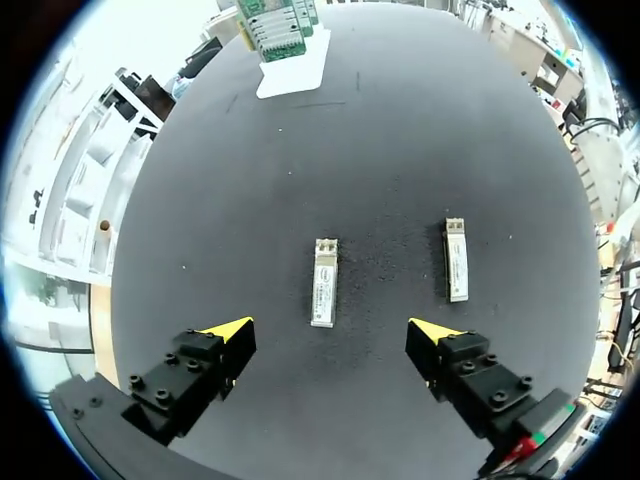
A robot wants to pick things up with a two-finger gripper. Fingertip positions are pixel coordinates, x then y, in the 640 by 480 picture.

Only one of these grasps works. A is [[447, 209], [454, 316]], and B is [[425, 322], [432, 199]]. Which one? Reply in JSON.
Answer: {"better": "A", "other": "slips"}

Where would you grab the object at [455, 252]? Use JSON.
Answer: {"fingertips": [[431, 261], [475, 260]]}

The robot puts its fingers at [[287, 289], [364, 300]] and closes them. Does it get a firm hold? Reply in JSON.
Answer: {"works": true}

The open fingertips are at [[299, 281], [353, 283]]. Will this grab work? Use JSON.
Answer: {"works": true}

